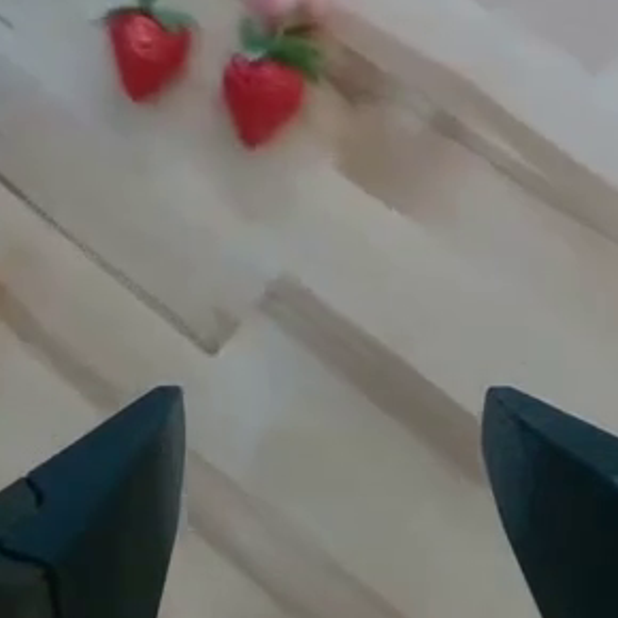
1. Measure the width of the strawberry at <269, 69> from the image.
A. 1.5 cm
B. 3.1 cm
B. 3.1 cm
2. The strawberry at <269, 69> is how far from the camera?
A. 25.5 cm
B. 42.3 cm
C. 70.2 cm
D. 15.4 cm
A. 25.5 cm
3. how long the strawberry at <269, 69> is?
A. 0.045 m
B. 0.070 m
A. 0.045 m
